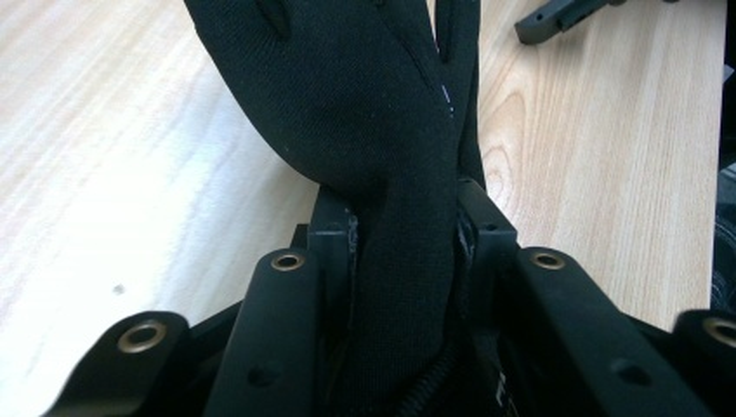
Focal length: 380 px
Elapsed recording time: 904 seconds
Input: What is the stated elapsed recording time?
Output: The stated elapsed recording time is 904 seconds.
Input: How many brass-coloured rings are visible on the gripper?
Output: There are four brass-coloured rings visible on the gripper.
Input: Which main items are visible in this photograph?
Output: Black fabric item, black gripper, wood-grain surface
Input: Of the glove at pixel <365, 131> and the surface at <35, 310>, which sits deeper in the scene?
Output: The farther one is the surface at <35, 310>.
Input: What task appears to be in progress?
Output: Gripping a black fabric item
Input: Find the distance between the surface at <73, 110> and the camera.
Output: The camera is 15.7 cm from the surface at <73, 110>.
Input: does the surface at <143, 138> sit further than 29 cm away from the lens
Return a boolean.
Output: false
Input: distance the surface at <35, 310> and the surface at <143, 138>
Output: It's about 7.4 cm.
